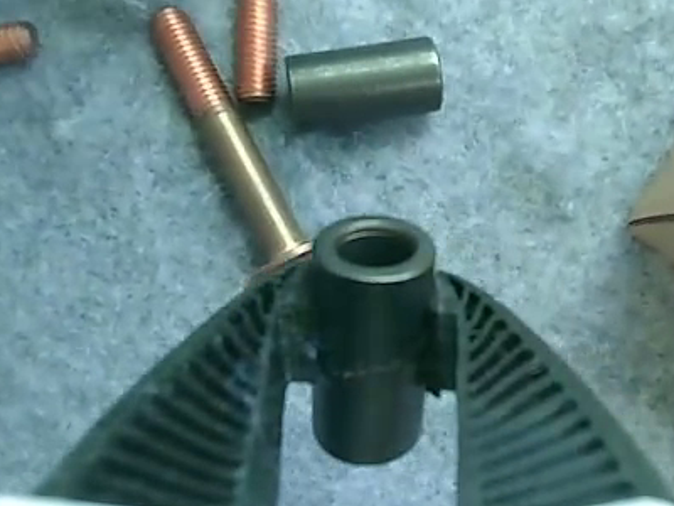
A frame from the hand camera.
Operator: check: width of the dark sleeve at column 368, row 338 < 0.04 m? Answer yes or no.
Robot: yes
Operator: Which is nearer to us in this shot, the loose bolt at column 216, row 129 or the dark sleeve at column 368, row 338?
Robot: dark sleeve
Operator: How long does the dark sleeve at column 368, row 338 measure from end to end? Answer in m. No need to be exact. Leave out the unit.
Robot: 0.04
